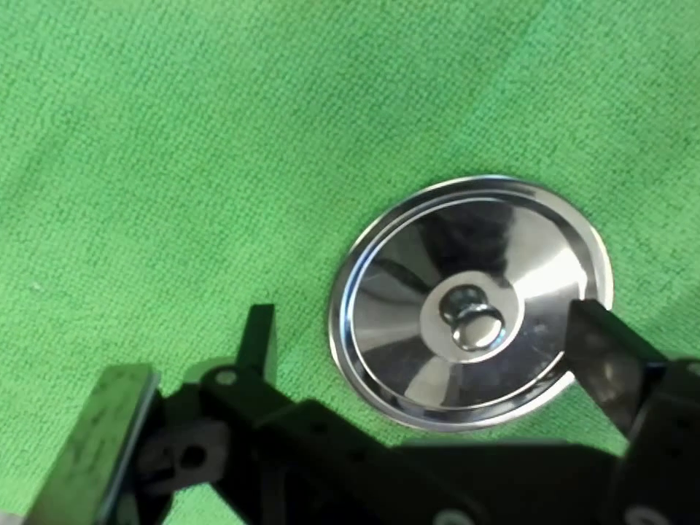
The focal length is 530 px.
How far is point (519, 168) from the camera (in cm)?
16.9
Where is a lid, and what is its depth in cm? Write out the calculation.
Position in the image: (470, 265)
Opposite edges: (405, 423), (529, 184)
Size in the image = sqrt((529 - 405)**2 + (423 - 184)**2) = 269 px
Physical size ~ 9.5 cm
Distance = focal length * physical size / size in the image = 530 * 9.5 / 269 = 18.7 cm
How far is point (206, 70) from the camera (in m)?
0.154
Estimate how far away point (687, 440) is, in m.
0.088
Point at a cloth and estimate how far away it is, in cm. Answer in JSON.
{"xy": [140, 155], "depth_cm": 16.2}
